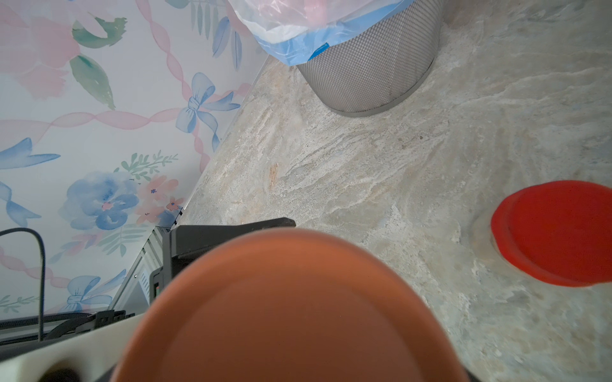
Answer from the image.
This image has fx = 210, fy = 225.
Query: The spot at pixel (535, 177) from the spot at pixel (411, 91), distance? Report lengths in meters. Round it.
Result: 0.19 m
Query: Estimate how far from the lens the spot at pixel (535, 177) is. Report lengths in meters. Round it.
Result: 0.26 m
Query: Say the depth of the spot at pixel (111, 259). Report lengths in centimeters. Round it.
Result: 57 cm
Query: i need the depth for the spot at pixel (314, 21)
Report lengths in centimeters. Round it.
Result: 20 cm
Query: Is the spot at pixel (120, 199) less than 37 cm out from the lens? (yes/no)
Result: No
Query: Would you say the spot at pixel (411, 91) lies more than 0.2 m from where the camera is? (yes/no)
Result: Yes
